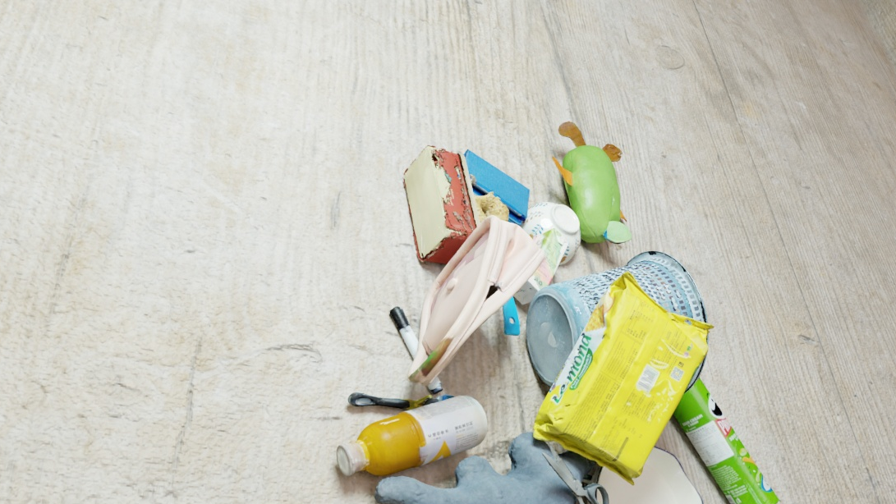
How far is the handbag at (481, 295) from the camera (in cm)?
95.9
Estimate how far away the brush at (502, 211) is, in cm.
113.1
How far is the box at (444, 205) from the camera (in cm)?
111.8
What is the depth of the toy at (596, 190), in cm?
135.9
